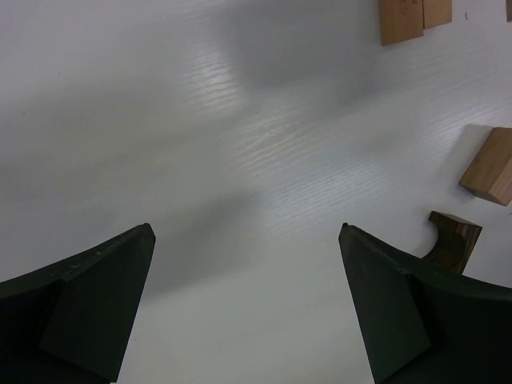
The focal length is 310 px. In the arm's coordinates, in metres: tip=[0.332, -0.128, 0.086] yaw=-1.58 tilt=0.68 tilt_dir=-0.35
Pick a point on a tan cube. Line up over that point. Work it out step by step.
Tan cube: pixel (488, 178)
Spot straight below the gripper: (220, 193)
Error right in the picture ≈ 0.225 m
Error up in the picture ≈ 0.001 m
Picture right, in the arm's axes = (cos(yaw), sin(yaw)) = (cos(-1.58), sin(-1.58)) = (-0.009, -1.000)
Picture up, in the arm's axes = (-sin(yaw), cos(yaw)) = (1.000, -0.009)
Move = error right · picture right + error up · picture up = 0.225 · (-0.009, -1.000) + 0.001 · (1.000, -0.009) = (-0.001, -0.225) m
Target = tip + move = (0.332, -0.128) + (-0.001, -0.225) = (0.331, -0.353) m
Distance to move = √((-0.001)² + (-0.225)²) = 0.225 m
Already lined up (within 0.02 m)? 0.225 ≥ 0.02, so no
